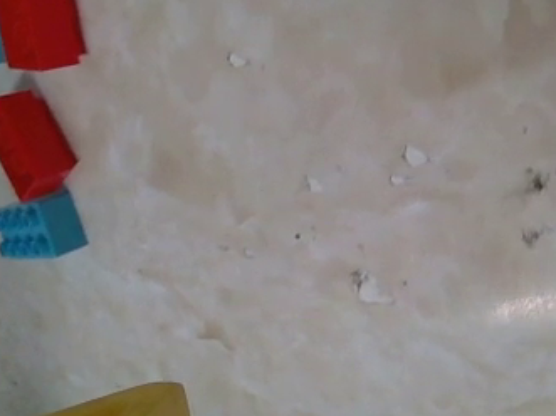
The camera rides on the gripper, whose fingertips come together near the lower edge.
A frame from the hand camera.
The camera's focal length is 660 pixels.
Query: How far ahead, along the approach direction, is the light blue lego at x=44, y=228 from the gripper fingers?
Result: 23.0 centimeters
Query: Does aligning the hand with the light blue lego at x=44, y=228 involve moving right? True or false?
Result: false
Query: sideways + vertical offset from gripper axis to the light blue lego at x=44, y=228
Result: 17.6 centimeters left / 10.9 centimeters down
